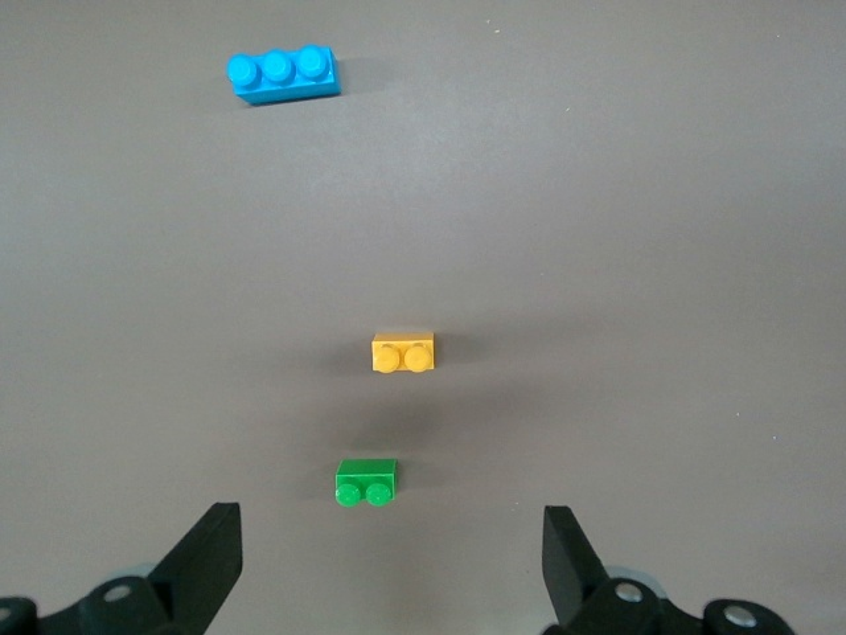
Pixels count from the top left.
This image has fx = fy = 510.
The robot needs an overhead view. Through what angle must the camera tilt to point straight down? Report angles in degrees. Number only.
10
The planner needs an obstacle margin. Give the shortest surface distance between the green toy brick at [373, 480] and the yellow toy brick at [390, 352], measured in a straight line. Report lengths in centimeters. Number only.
12
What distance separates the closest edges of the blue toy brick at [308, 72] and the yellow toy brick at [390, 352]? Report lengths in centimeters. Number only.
24
